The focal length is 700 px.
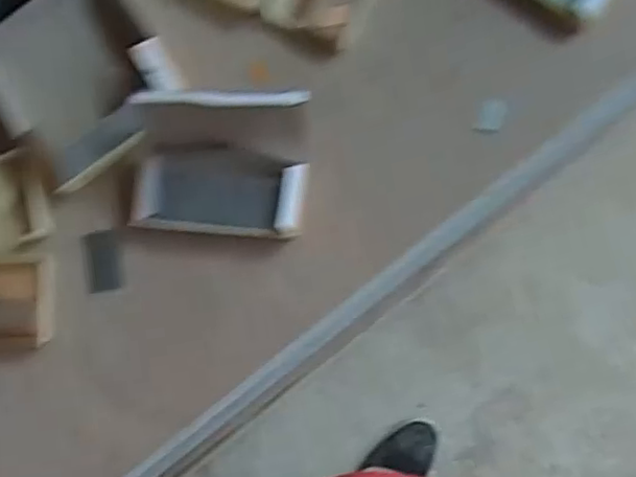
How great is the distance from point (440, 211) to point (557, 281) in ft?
2.771

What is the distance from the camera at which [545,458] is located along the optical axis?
131.4 cm

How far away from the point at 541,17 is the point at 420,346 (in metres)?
0.882

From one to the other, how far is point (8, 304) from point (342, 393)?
2.828 feet

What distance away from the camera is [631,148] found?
4.508 feet

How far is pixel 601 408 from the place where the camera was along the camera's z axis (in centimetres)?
133.4

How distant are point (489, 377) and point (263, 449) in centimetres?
44.2

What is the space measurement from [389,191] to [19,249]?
300 millimetres

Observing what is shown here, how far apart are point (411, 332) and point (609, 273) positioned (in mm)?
389

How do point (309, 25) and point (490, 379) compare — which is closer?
point (309, 25)

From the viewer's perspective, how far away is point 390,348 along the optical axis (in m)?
1.322

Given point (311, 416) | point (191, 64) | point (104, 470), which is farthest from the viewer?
point (311, 416)

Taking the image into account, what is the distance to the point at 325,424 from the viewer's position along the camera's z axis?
4.251 feet

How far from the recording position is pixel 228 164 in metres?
0.512

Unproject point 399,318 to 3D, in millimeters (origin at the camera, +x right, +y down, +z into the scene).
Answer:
(151, 149, 1327)

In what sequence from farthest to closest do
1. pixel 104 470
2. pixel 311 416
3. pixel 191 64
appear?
pixel 311 416, pixel 191 64, pixel 104 470

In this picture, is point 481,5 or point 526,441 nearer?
point 481,5

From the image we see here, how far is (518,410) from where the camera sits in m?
1.326

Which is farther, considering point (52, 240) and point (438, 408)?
point (438, 408)

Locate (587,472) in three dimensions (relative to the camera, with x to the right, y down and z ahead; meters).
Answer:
(0.488, 0.424, 1.310)

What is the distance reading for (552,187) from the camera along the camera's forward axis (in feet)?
4.483

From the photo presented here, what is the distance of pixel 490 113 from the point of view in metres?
0.539

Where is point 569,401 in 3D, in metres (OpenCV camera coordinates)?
(0.464, 0.300, 1.332)
